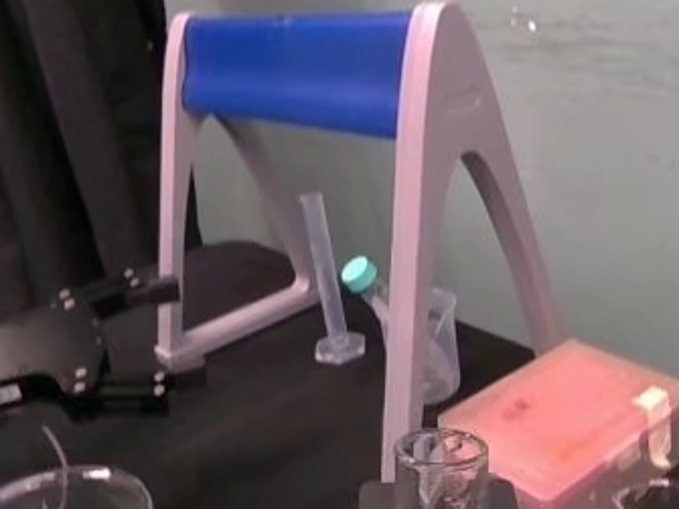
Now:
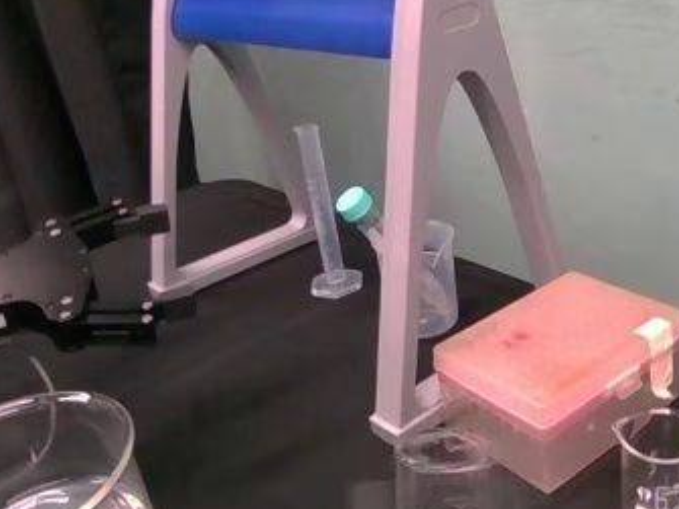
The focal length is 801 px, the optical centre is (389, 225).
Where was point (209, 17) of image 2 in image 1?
[219, 93]
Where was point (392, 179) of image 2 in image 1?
[397, 254]
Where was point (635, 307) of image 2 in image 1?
[633, 376]
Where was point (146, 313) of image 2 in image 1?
[158, 384]
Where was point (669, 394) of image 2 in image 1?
[668, 463]
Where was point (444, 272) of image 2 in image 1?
[447, 339]
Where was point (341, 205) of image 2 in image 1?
[346, 275]
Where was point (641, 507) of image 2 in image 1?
out of view
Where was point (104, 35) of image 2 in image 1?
[112, 100]
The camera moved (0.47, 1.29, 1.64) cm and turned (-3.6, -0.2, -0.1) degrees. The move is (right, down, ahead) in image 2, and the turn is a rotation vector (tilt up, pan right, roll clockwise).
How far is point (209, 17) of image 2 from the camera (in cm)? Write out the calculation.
Same point in image 1: (219, 93)
Lens distortion: small
Corrected for the turn = (219, 93) rotated by (3.6, 0.2, 0.1) degrees = (220, 41)
Disparity in y = 41 - 17 = 24 px
Pixels from centre = 41 - 225 = -184 px
Depth = (focal length * move down - pixels from centre * move ahead) / disparity = (801 * 1.29 - (-184) * 1.64) / 24 = (1033.29 - (-301.76)) / 24 = 1335.05 / 24 = 55.6 cm
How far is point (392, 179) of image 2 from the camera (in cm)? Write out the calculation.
Same point in image 1: (397, 254)
Lens distortion: small
Corrected for the turn = (397, 254) rotated by (3.6, 0.2, 0.1) degrees = (400, 204)
Disparity in y = 204 - 179 = 25 px
Pixels from centre = 204 - 225 = -21 px
Depth = (focal length * move down - pixels from centre * move ahead) / disparity = (801 * 1.29 - (-21) * 1.64) / 25 = (1033.29 - (-34.44)) / 25 = 1067.73 / 25 = 42.7 cm
